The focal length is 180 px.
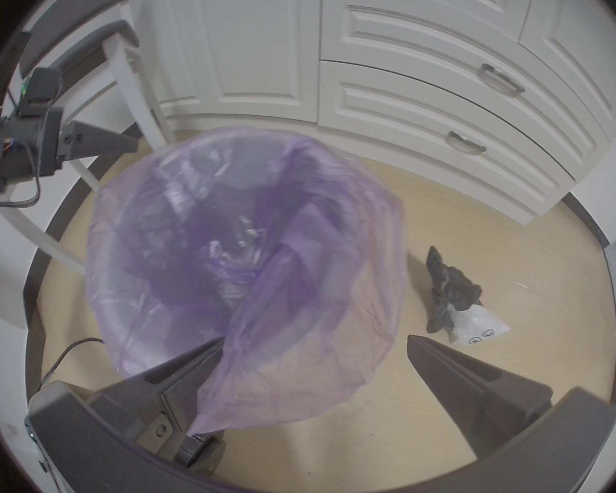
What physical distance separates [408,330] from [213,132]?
0.425 meters

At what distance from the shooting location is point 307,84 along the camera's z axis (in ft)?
1.249

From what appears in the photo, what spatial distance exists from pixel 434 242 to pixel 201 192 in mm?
468

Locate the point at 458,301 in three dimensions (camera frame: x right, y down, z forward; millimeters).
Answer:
(234, 86, 227)

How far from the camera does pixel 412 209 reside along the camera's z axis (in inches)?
16.94

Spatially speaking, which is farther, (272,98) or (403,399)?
(272,98)

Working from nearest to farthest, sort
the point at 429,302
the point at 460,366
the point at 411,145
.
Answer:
1. the point at 460,366
2. the point at 429,302
3. the point at 411,145

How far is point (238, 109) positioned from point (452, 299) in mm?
756

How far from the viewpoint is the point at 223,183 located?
0.649 feet

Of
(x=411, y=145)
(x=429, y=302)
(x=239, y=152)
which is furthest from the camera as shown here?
(x=411, y=145)

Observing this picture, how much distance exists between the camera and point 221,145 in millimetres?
178

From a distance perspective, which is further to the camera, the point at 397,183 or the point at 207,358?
the point at 397,183

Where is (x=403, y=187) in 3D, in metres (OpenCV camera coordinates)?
(0.268, -0.169, 0.468)

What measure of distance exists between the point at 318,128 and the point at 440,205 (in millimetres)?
421

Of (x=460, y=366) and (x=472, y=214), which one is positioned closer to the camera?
(x=460, y=366)

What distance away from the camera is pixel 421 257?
366mm

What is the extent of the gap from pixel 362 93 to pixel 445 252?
0.433 m

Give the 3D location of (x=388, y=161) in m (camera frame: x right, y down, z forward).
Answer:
(0.241, -0.258, 0.499)

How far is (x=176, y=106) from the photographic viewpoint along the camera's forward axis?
54.2 cm

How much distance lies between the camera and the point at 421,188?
466mm

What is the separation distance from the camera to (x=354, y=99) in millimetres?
376

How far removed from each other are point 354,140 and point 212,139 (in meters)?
0.438

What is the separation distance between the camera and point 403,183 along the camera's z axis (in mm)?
473
